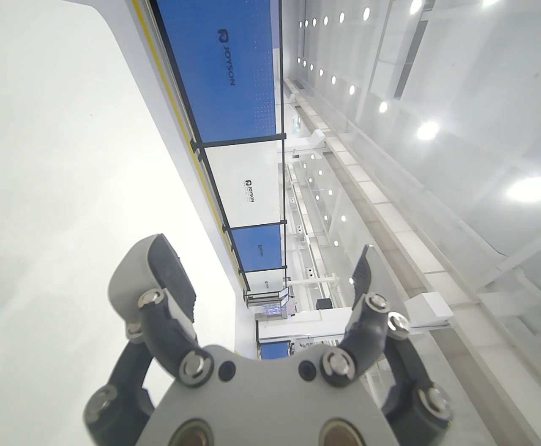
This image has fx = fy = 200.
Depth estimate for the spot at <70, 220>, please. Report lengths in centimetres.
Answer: 20.1
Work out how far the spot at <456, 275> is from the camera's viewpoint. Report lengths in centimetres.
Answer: 250.2
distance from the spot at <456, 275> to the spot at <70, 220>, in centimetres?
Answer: 362.1
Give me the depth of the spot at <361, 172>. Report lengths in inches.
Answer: 163.7
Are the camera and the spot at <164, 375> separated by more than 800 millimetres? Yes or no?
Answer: no
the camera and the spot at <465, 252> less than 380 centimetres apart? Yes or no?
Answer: yes
